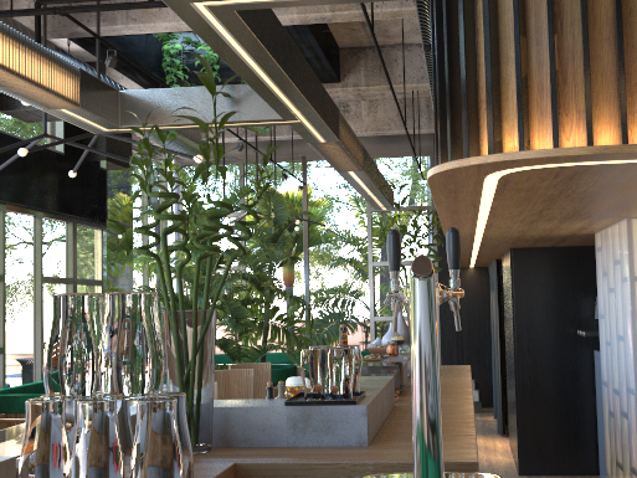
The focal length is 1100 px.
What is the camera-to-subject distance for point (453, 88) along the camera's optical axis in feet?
12.6

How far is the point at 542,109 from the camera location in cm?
359

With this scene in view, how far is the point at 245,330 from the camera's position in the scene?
1273 cm

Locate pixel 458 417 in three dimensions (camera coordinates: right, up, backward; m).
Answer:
(0.64, -0.81, -5.02)

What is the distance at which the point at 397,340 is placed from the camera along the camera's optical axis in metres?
7.53

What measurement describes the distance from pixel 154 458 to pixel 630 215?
4610mm

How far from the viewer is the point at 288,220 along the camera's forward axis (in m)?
13.0

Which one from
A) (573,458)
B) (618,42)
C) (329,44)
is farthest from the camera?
(329,44)

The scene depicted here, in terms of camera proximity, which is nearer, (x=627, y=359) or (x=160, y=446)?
(x=160, y=446)

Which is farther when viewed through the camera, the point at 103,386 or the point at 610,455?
the point at 610,455

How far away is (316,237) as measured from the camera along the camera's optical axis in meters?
16.6

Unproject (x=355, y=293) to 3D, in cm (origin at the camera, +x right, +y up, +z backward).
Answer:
(56, -81, -1652)

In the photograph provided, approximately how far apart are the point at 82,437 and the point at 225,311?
10.9 meters

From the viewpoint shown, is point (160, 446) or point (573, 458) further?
point (573, 458)

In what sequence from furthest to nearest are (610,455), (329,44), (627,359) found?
(329,44), (610,455), (627,359)

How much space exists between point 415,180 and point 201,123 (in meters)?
12.5

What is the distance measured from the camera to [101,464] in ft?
6.96

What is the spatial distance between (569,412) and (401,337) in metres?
2.96

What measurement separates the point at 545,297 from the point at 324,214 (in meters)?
7.06

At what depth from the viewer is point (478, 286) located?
1605 centimetres

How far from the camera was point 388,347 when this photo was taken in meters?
7.49

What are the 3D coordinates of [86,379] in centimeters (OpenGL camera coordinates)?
(-45, -27, -216)

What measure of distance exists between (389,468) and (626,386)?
11.0 feet
